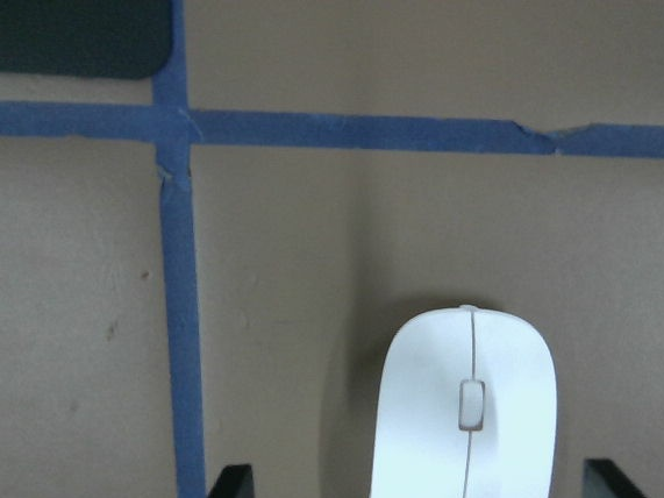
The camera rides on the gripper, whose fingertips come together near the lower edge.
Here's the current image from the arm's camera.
Please report the left/right offset of the mouse from the gripper. Give it in millimeters. Tell me briefly.
Close to 16 mm to the right.
To get the mouse straight ahead of the gripper, up or down in its camera view? Answer in a sentence.
Go up to aim at the mouse.
